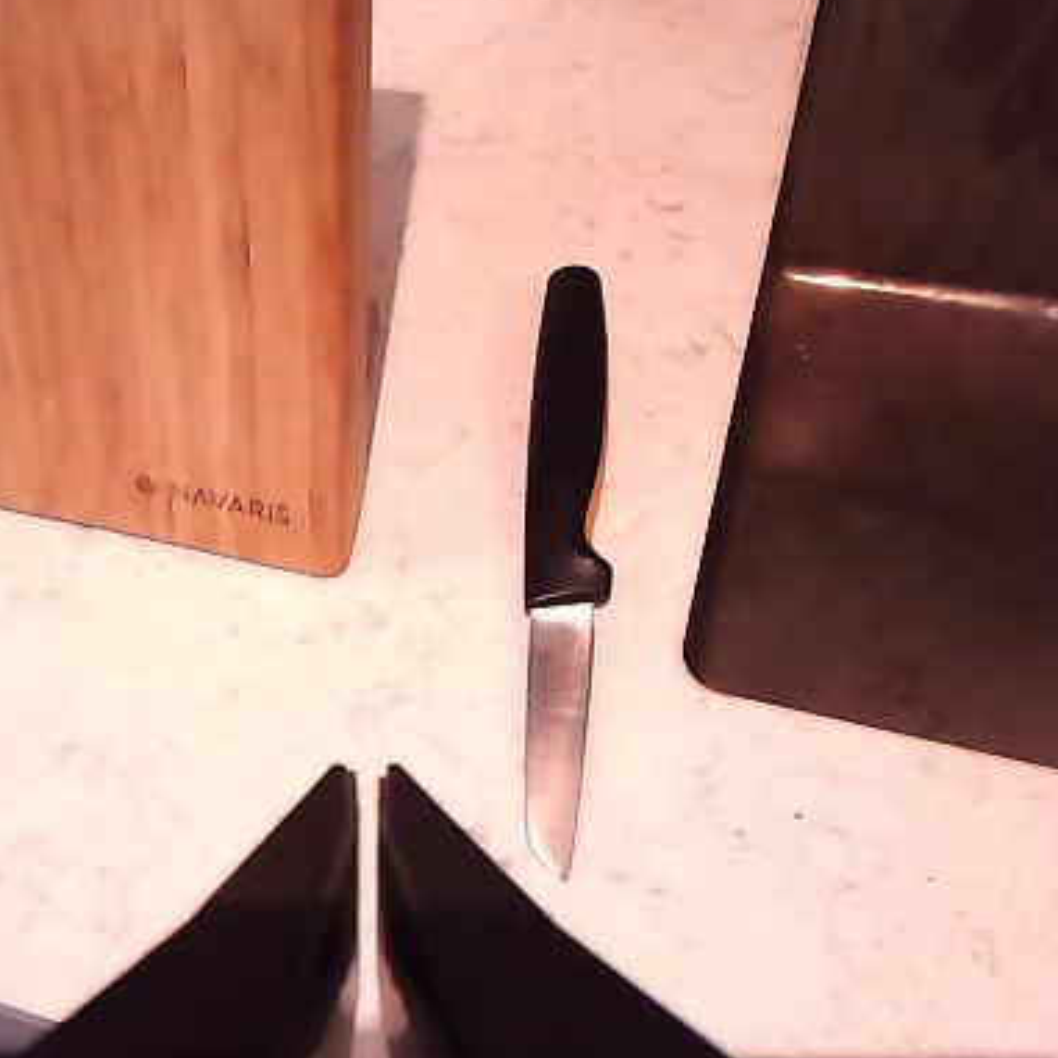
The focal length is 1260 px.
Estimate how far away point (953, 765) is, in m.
0.328
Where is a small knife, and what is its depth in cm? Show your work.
Pixel: (565, 451)
Opposite edges: (526, 573), (609, 573)
Apparent size = 609 - 526 = 83 px
True size ≈ 2.3 cm
Depth = focal length × true size / apparent size = 1260 × 2.3 / 83 = 34.9 cm
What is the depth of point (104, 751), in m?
0.355
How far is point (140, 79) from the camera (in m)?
0.302
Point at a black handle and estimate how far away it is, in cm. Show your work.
Pixel: (565, 573)
Opposite edges: (531, 438), (603, 438)
Apparent size = 603 - 531 = 72 px
True size ≈ 2.1 cm
Depth = focal length × true size / apparent size = 1260 × 2.1 / 72 = 36.8 cm
